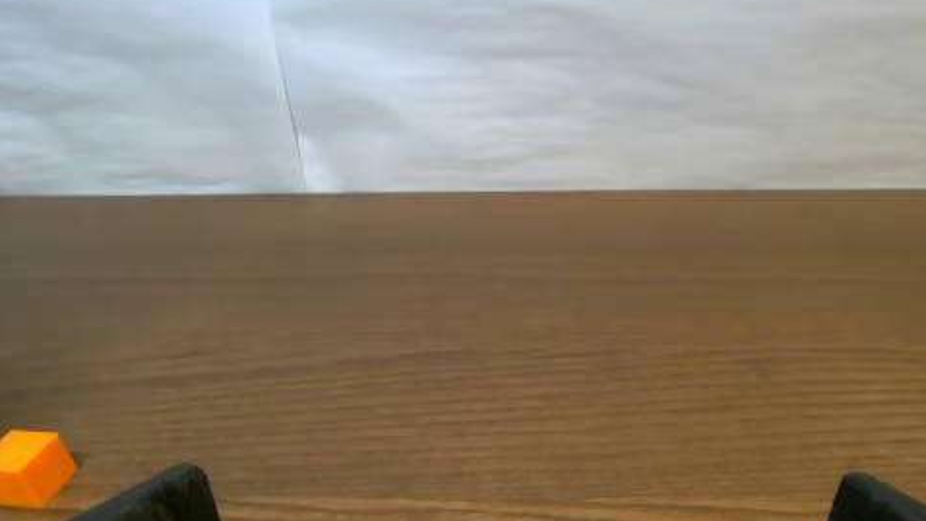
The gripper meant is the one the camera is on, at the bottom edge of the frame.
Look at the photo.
depth of the orange cube: 0.31m
the orange cube L/R of the gripper: Left
